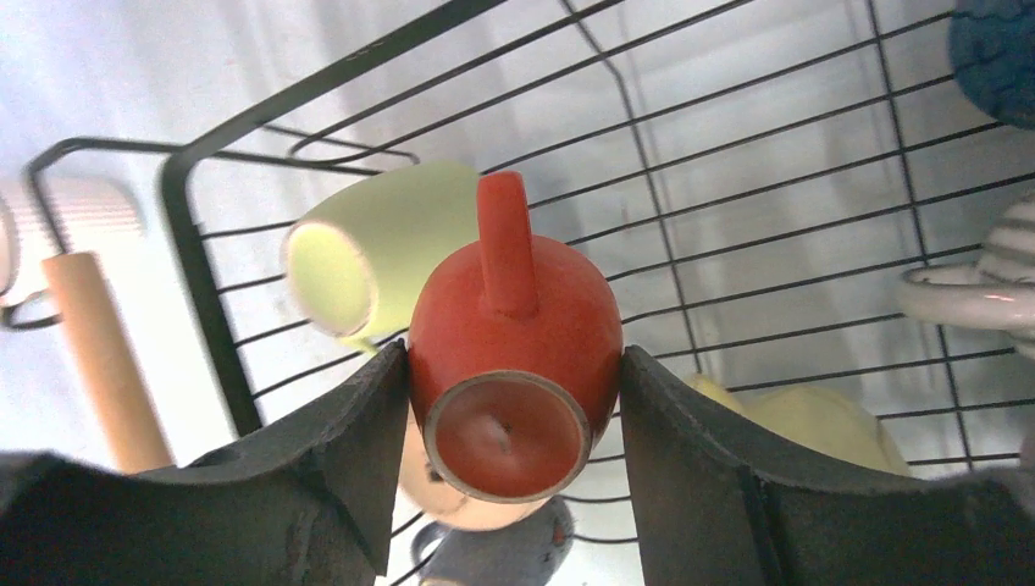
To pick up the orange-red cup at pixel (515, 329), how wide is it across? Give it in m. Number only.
0.057
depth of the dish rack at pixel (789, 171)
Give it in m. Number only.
0.274
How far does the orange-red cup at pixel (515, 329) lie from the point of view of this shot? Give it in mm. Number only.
121
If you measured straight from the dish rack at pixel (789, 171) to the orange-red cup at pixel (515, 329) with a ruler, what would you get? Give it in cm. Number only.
22.0
